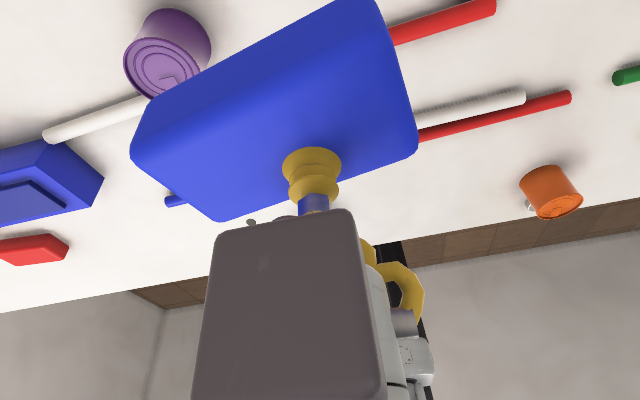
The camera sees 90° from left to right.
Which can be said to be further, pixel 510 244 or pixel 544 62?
pixel 510 244

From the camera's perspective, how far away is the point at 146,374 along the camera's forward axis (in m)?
2.63

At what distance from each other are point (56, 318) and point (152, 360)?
981 millimetres

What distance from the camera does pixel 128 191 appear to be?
0.46 m

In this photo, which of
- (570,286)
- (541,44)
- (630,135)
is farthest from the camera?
(570,286)

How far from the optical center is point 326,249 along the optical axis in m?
0.06

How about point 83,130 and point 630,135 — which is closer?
point 83,130

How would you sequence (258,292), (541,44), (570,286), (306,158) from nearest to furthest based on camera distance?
(258,292)
(306,158)
(541,44)
(570,286)

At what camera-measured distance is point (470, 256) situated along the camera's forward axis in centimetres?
259.3

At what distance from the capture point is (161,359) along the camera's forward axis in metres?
2.72

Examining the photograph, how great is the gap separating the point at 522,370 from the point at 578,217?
1123 mm

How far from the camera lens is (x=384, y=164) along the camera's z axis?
0.14 metres

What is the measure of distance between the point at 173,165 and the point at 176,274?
2.047 ft

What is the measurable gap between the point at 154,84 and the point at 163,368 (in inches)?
120.42

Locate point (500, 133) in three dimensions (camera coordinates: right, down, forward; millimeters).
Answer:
(243, -90, 429)

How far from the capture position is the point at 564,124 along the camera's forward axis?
16.71 inches

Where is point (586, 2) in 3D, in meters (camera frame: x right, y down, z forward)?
(0.256, -0.190, 0.305)

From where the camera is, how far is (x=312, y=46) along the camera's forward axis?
104 mm

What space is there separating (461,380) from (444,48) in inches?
95.19

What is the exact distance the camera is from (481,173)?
490 millimetres

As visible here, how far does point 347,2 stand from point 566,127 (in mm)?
455

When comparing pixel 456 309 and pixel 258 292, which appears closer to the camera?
pixel 258 292

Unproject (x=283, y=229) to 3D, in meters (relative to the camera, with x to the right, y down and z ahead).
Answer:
(-0.008, 0.006, 0.067)
